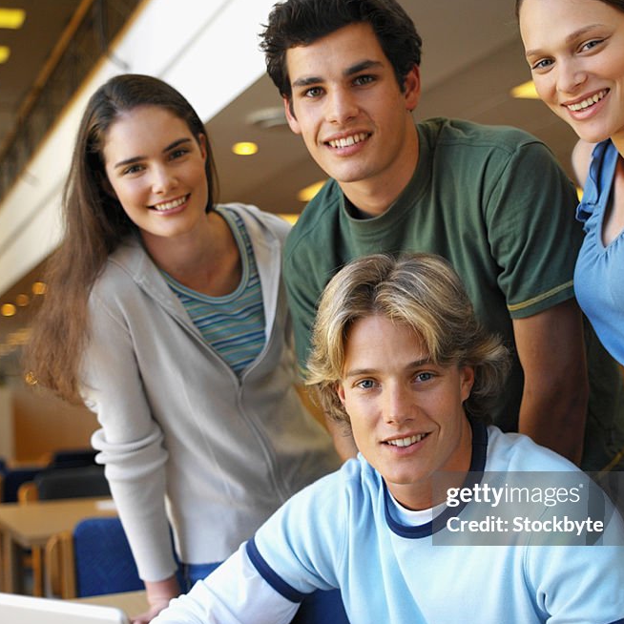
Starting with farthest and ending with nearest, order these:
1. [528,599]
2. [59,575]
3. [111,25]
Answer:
[111,25] → [59,575] → [528,599]

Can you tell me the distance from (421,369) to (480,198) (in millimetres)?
354

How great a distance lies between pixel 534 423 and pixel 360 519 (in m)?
0.36

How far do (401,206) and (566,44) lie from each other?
1.39 ft

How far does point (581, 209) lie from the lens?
1451mm

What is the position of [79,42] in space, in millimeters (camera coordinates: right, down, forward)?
(-1713, -1987, 7914)

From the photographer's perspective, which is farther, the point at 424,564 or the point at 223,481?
the point at 223,481

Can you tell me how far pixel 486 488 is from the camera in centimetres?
134

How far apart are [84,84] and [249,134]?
262 cm

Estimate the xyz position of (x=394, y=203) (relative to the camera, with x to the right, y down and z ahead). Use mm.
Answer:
(132, -173, 1692)

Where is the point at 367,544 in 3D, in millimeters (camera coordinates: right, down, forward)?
(74, 309, 1398)

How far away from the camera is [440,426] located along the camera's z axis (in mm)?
1377

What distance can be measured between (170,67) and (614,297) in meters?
4.65

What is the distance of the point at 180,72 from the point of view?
5477 mm

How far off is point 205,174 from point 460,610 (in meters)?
1.05

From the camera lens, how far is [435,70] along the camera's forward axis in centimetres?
445

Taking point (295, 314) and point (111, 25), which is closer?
point (295, 314)

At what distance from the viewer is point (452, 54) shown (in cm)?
426

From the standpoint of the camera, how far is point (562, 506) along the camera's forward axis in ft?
4.17

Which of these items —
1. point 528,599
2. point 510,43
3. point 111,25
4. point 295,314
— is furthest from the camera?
point 111,25

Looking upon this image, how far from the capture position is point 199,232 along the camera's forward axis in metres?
2.00

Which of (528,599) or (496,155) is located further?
(496,155)

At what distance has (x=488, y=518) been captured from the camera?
1.29 metres
